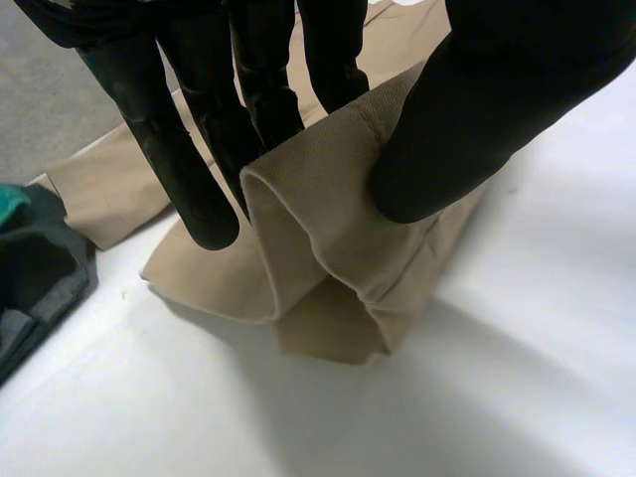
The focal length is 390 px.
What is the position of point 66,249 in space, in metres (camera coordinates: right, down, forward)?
(-0.175, 0.006, 0.268)

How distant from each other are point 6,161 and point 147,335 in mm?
570

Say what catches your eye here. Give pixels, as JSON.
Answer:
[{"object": "tan cloth", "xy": [328, 247]}]

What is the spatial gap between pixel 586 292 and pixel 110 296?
0.269 meters

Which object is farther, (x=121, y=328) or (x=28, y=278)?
(x=28, y=278)

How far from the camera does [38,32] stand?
0.573 meters

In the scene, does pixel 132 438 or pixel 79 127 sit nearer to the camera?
pixel 132 438

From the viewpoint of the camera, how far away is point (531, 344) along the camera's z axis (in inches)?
6.79

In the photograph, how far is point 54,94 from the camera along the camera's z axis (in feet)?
1.991

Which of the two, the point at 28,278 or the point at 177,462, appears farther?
the point at 28,278

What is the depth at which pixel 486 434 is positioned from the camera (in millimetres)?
153

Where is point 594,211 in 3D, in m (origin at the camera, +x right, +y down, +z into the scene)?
(0.152, -0.017, 0.213)

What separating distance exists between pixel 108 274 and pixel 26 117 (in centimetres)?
49.8

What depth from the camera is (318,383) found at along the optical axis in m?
0.180

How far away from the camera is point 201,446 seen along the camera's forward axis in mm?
171

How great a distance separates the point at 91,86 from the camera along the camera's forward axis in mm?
633

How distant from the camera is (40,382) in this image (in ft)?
0.712

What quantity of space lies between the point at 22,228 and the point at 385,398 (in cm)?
26.8
